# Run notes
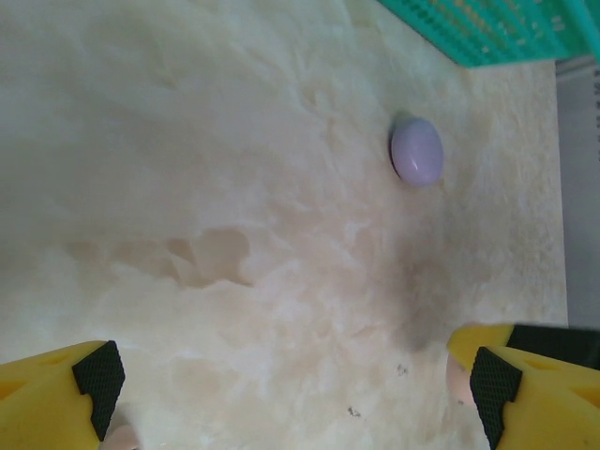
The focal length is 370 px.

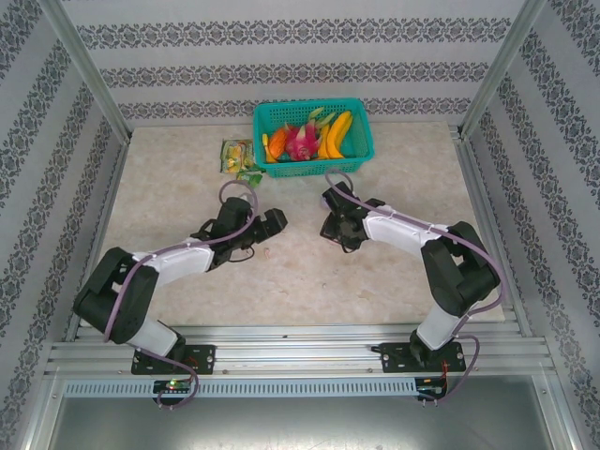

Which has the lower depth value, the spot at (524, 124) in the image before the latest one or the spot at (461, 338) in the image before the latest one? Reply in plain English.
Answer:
The spot at (461, 338) in the image before the latest one is nearer.
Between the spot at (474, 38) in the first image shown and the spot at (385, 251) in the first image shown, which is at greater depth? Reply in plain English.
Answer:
The spot at (474, 38) in the first image shown is further away.
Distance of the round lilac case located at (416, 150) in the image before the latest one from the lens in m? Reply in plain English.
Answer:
Somewhere near 0.247 m.
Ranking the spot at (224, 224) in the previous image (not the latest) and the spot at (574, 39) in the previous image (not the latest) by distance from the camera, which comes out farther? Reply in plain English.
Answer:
The spot at (574, 39) in the previous image (not the latest) is further.
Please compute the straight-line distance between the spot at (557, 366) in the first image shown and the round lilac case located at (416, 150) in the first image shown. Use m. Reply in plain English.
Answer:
About 0.190 m apart.
